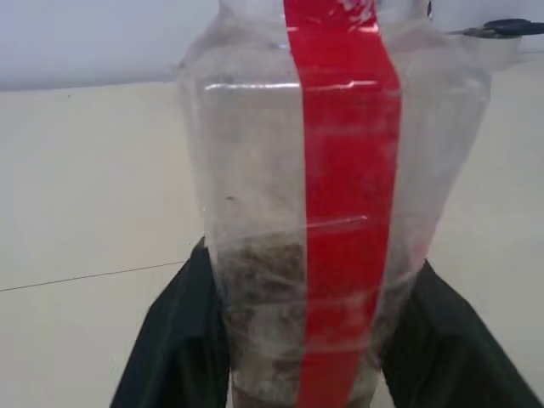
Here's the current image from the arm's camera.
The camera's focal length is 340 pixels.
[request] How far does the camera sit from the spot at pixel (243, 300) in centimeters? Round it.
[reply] About 6 cm from the camera.
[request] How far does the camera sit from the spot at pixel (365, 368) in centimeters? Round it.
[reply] About 7 cm from the camera.
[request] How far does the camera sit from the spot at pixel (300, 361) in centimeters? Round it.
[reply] About 6 cm from the camera.
